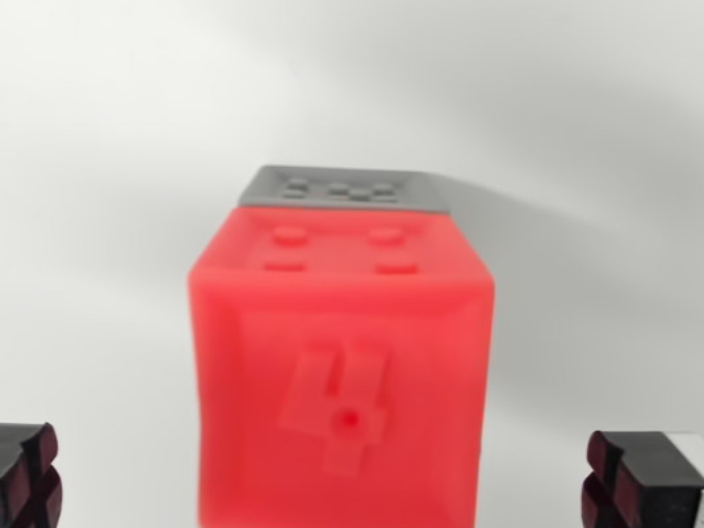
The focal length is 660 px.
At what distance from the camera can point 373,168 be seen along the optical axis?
21.7 cm

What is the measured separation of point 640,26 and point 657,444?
0.491 ft

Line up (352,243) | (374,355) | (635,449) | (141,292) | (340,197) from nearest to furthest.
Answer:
(635,449) → (374,355) → (352,243) → (340,197) → (141,292)

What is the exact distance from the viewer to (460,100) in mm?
211

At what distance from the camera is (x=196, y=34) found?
0.206m

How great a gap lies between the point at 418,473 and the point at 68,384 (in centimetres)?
15.7

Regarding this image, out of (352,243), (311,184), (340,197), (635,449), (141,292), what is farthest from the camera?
(141,292)

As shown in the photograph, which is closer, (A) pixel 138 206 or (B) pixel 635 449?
(B) pixel 635 449

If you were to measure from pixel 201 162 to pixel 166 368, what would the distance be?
0.244 feet

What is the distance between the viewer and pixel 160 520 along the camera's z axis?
0.820ft

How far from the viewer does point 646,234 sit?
223mm

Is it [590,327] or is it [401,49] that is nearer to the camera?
[401,49]

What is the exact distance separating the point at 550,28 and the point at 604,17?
0.016 m

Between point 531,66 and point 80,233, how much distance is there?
15.5 centimetres

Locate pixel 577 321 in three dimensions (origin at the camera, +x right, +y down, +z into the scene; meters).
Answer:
(0.077, 0.020, 0.230)

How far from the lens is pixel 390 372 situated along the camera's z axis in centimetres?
12.3

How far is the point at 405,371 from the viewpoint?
0.403 ft

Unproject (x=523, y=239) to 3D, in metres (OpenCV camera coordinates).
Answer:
(0.057, -0.008, 0.223)

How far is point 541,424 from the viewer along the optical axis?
24.0cm

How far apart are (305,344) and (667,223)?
0.153 meters

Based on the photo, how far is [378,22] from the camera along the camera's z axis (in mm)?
206

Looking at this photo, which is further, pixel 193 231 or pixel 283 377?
pixel 193 231

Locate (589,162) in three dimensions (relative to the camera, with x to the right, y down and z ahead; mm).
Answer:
(76, -33, 217)
